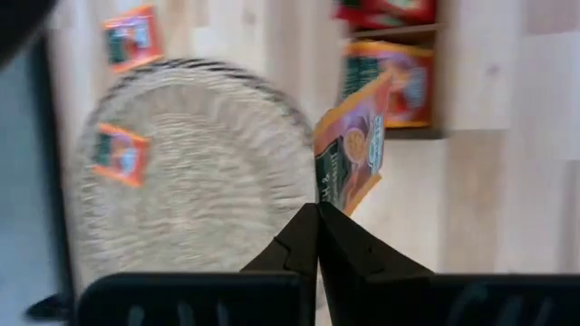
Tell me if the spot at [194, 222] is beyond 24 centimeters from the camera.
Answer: yes
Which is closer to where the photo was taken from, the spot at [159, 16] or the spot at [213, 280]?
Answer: the spot at [213, 280]
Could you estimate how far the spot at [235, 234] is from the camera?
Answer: roughly 33.6 centimeters
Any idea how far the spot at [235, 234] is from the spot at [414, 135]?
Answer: roughly 22.1 centimeters
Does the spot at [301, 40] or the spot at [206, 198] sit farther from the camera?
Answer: the spot at [206, 198]
